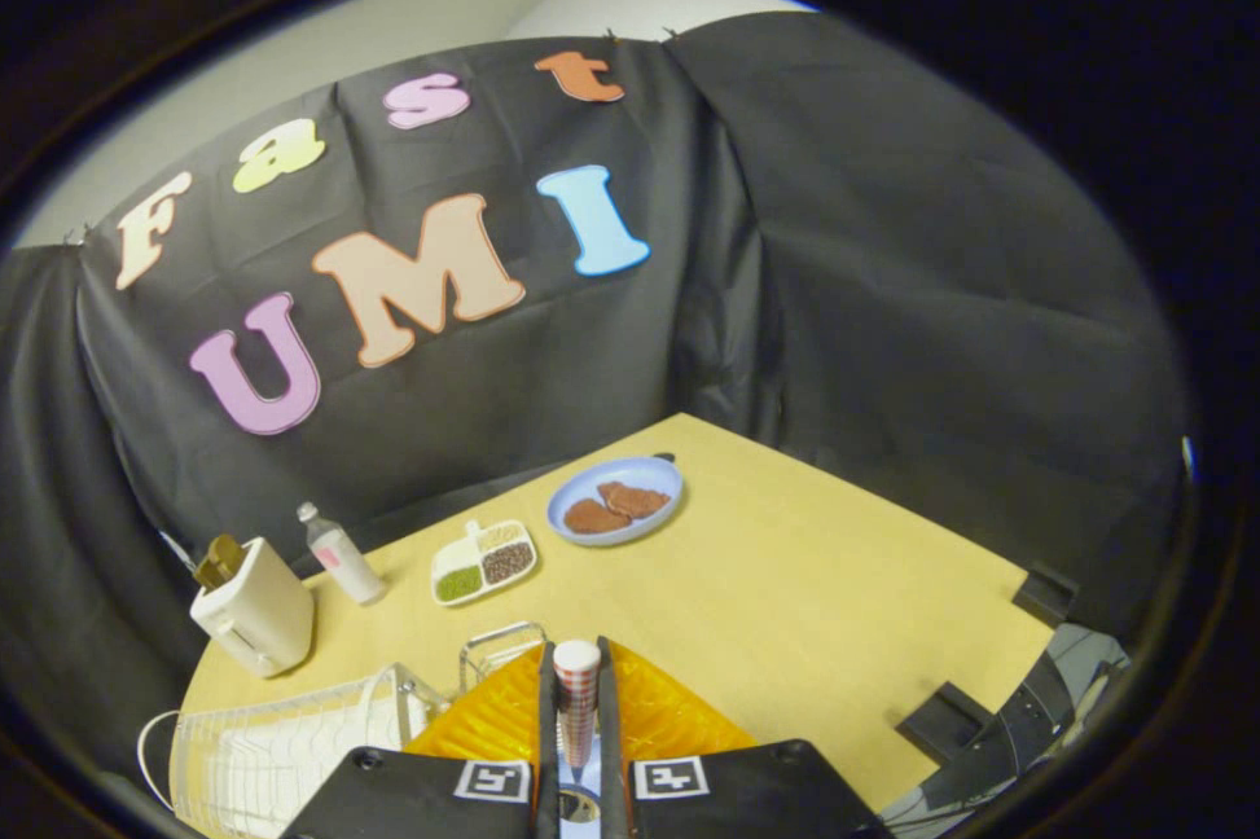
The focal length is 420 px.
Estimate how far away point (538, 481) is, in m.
0.79
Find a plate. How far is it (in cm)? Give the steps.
Location: (642, 473)
Opposite edges: (550, 523), (683, 479)
Apparent span = √((683 - 550)² + (523 - 479)²) = 140 px
Real span ≈ 20.8 cm
Distance = focal length · real span / apparent span = 420 · 20.8 / 140 = 62.4 cm
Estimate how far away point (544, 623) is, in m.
0.46
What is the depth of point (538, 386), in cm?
86.5
